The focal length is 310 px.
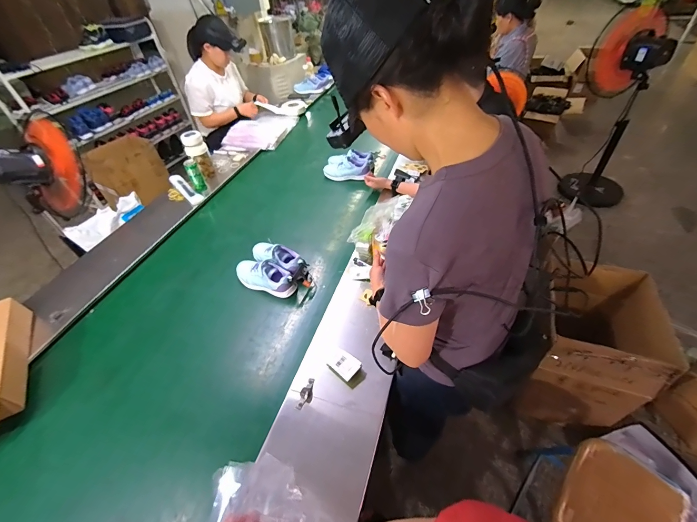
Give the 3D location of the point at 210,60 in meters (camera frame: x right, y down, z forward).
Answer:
(-0.748, -1.089, 1.710)

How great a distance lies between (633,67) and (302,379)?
7.349 ft

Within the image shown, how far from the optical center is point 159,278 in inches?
43.49

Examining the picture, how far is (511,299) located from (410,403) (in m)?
0.80

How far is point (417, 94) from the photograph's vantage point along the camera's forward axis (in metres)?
0.41

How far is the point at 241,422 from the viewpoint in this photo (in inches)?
30.20

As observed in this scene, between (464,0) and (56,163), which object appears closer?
(464,0)

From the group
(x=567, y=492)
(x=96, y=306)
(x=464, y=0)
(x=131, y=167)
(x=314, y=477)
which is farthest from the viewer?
(x=131, y=167)

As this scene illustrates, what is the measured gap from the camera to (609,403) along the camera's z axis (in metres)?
1.09

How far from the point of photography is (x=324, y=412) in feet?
2.44

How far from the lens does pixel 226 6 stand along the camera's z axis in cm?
174.9

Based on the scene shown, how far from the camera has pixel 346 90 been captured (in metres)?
0.45

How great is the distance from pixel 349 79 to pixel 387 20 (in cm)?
8.1

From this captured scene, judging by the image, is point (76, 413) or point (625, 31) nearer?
point (76, 413)

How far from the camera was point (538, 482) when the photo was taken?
1137mm

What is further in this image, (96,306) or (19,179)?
(19,179)

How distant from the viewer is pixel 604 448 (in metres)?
0.78

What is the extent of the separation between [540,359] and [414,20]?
1065mm

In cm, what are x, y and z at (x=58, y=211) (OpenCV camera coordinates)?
(-136.3, -23.4, 147.7)

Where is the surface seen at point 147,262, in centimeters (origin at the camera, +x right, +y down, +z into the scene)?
(-75.7, 0.7, 118.6)

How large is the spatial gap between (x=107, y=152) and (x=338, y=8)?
2.39 meters

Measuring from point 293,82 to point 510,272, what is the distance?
2.36 meters

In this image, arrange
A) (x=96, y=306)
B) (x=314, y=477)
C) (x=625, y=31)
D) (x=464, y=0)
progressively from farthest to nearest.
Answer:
(x=625, y=31) > (x=96, y=306) > (x=314, y=477) > (x=464, y=0)
